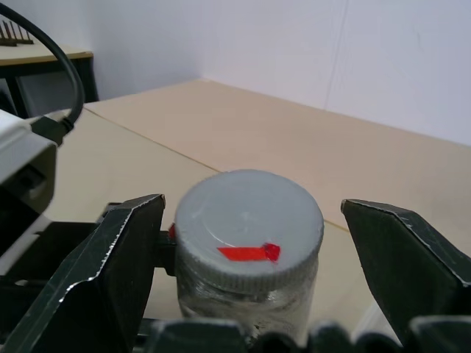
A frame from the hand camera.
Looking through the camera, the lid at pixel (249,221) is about 8.1 centimeters away.
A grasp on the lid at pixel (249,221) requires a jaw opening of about 4.3 centimeters.
